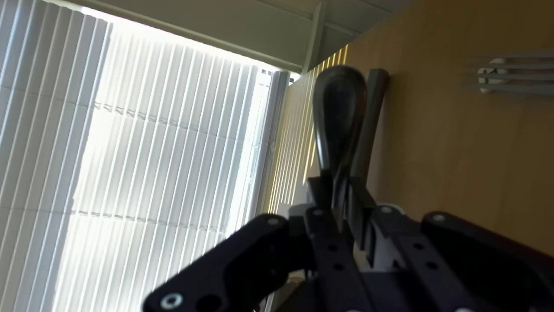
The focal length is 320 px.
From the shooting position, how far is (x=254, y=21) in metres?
0.70

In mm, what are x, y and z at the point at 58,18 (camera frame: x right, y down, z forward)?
(-417, -263, 601)

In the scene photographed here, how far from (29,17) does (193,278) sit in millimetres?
720

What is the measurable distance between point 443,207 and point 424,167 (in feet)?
0.13

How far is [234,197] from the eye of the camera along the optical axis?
2.286ft

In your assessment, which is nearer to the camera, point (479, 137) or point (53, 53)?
point (479, 137)

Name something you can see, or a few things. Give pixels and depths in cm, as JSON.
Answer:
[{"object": "knife", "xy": [339, 114], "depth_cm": 15.3}]

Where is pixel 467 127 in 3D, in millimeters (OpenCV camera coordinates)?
(135, -22, 228)

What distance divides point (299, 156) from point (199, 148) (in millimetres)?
248

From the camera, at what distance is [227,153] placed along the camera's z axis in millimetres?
695

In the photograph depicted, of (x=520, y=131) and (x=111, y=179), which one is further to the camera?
(x=111, y=179)

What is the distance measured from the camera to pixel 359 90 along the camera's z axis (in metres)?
0.15

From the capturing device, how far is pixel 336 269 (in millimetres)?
93

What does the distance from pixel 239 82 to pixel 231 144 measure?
140 mm

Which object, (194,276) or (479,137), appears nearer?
(194,276)

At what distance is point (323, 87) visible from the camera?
0.15 meters

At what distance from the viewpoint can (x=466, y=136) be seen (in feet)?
0.74

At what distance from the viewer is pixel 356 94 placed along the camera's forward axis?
151mm
